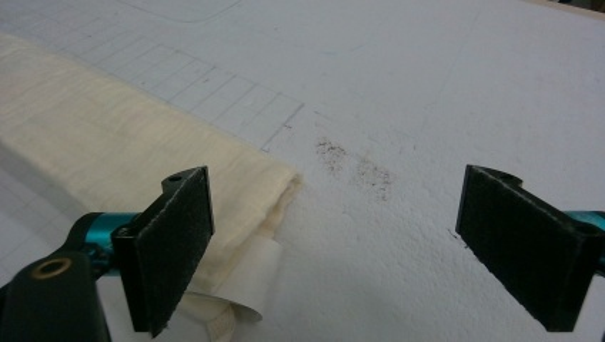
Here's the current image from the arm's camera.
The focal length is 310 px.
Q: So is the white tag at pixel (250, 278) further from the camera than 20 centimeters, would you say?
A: No
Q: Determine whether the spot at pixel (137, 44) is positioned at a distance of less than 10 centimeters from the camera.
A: No
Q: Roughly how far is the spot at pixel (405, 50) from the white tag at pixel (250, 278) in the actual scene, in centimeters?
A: 21.6 centimeters
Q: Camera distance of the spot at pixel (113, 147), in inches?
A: 6.9 inches
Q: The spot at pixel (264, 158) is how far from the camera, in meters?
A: 0.175 meters
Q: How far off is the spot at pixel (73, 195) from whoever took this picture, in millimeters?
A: 158 millimeters
